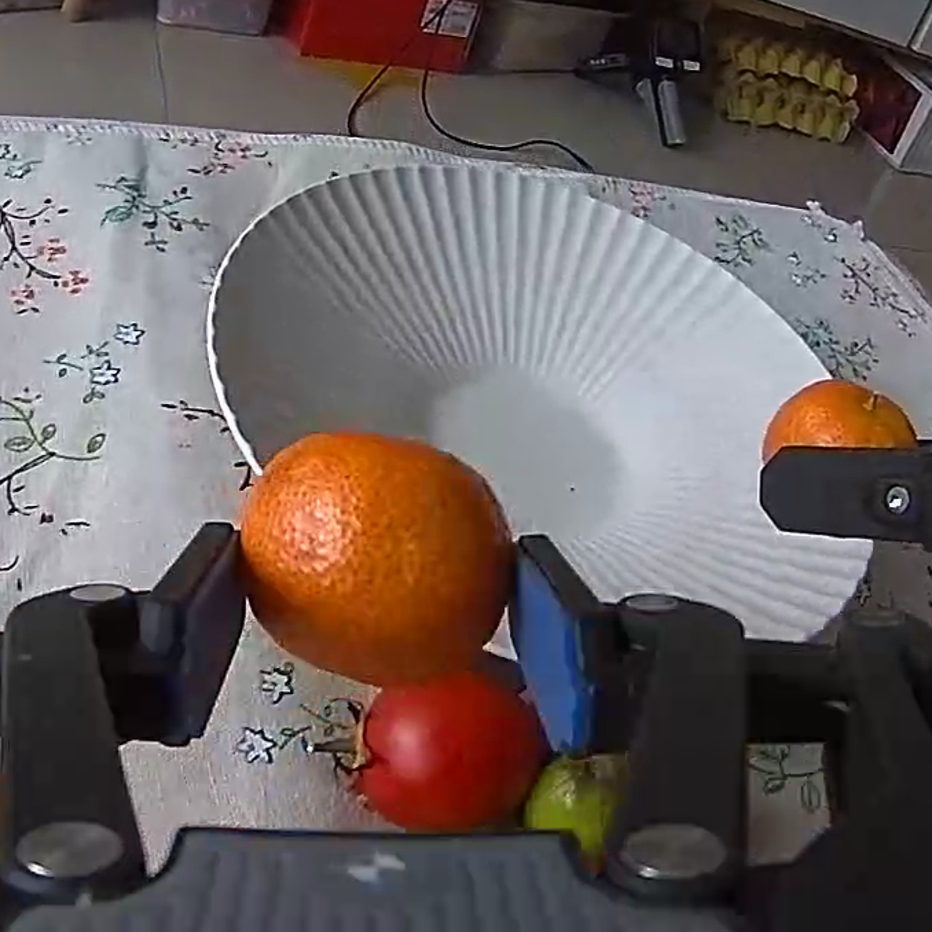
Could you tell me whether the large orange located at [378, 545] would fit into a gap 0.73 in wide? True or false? false
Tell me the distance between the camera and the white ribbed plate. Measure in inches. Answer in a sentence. The range from the camera to the white ribbed plate is 13.9 in.
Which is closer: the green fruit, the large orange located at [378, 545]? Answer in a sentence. Measured from the camera, the closer of the green fruit and the large orange located at [378, 545] is the large orange.
